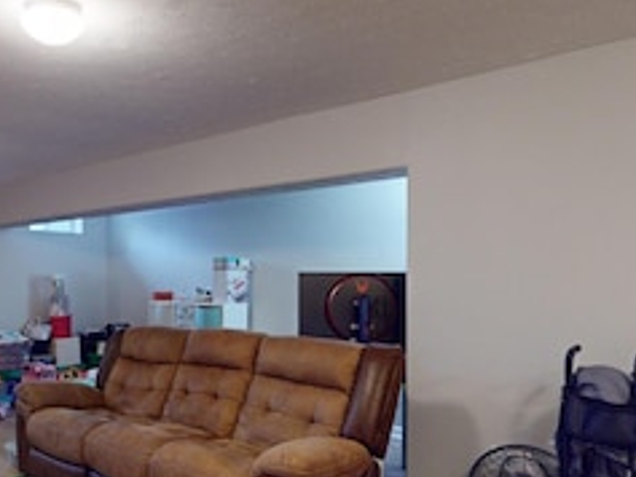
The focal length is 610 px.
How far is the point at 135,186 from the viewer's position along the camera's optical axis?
456 centimetres

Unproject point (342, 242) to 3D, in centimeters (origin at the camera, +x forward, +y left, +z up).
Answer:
(582, -12, -5)

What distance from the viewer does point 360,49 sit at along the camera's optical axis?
2.86m

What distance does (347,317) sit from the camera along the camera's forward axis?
12.4 ft

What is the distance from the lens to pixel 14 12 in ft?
6.93

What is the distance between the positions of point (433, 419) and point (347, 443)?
0.72m

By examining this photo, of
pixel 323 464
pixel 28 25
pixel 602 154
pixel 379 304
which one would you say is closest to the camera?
pixel 28 25

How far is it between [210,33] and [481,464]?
225 cm

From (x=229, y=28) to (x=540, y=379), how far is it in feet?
6.92

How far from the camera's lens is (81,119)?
3.55 metres

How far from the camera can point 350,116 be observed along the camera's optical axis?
3657mm

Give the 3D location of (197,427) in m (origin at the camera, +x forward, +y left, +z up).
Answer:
(3.33, 0.70, -1.07)

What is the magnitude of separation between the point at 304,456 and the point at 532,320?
1.31 m

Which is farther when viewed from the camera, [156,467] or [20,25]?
[156,467]

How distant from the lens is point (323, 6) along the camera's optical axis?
2.40 m

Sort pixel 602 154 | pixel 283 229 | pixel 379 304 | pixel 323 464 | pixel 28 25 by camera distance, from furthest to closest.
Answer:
pixel 283 229, pixel 379 304, pixel 602 154, pixel 323 464, pixel 28 25

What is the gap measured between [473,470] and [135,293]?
501 centimetres

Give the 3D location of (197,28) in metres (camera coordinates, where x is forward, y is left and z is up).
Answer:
(2.46, 0.51, 0.84)

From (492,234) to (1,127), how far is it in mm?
2887

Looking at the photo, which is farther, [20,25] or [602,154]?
[602,154]

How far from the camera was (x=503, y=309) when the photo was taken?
3278 mm

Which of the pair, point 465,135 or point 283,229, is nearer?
point 465,135

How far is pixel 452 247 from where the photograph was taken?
11.2 feet
